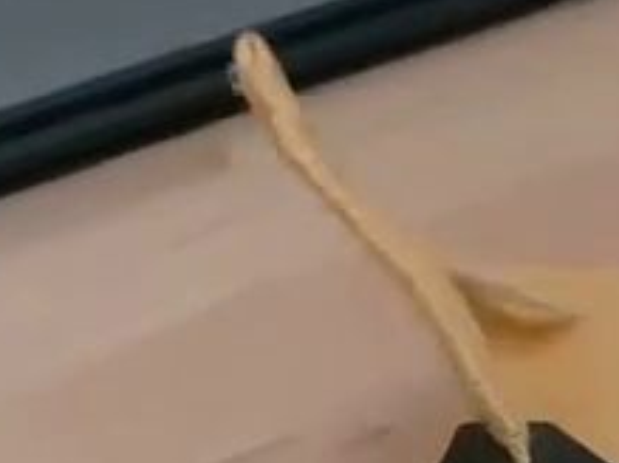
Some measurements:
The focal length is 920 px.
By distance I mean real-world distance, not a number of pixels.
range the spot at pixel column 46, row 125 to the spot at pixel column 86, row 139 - 1.4 cm.
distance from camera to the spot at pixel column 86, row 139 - 34.3 cm.
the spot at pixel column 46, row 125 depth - 34.3 cm.
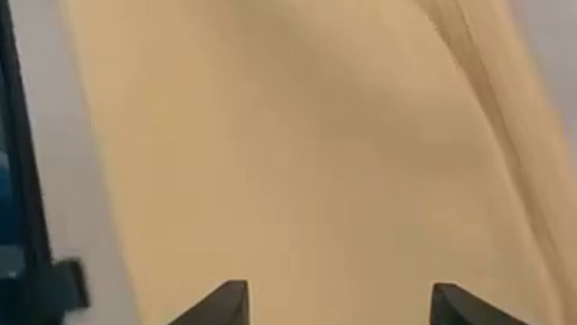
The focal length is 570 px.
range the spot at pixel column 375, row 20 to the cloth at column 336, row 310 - 11.4 cm.
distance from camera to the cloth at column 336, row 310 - 22.0 cm.
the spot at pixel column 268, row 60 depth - 24.1 cm.
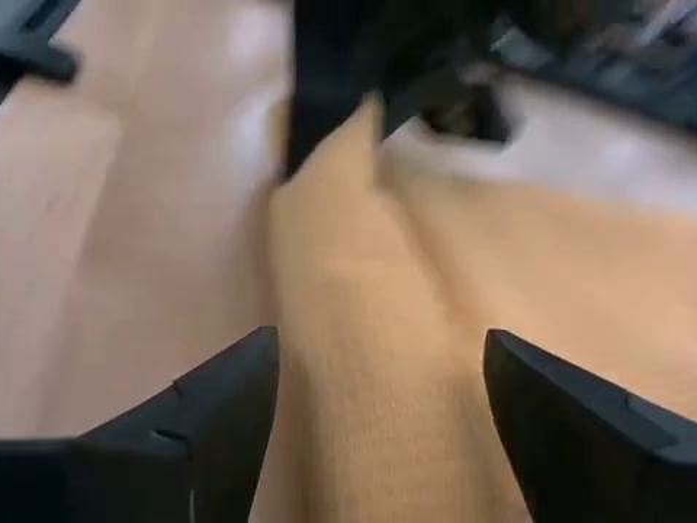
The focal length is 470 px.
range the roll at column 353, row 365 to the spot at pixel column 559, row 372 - 5.7 cm.
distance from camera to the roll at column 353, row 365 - 12.6 cm.
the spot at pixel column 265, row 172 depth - 21.3 cm.
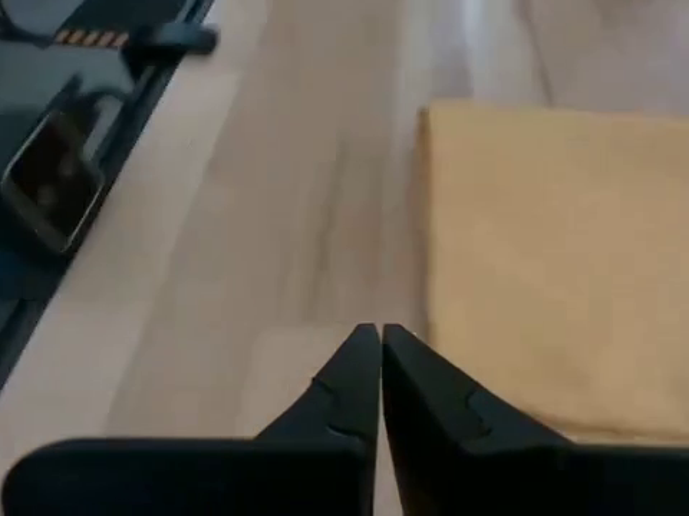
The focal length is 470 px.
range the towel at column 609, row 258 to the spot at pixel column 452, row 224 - 6.9 cm.
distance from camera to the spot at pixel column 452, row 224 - 21.6 cm.
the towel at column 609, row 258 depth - 20.5 cm.
